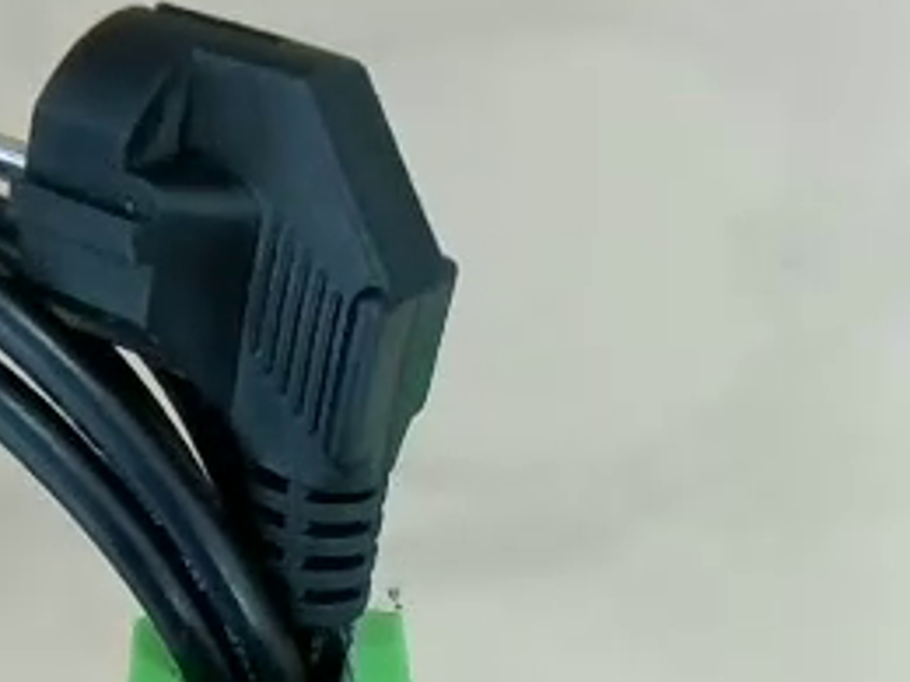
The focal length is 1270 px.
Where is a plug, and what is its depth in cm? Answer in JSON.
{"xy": [218, 211], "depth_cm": 11.4}
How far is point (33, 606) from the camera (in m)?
0.33
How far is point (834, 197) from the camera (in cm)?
27.8
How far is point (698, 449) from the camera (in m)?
0.30
